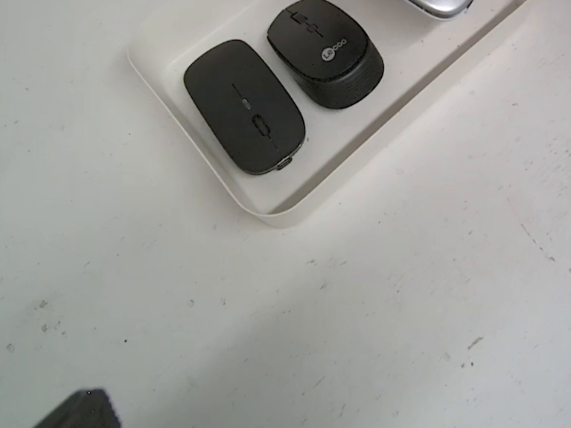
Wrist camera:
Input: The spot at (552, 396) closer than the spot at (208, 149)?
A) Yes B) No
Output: A
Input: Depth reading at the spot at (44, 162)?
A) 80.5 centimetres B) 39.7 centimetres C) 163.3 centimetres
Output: B
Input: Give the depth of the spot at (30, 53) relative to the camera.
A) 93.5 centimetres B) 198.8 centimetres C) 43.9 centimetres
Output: C
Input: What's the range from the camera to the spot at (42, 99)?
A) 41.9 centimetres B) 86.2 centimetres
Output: A
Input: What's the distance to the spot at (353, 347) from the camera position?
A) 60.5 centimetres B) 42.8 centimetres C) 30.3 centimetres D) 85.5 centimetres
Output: C
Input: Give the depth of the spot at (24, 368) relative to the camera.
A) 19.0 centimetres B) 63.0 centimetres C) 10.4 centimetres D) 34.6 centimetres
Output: D
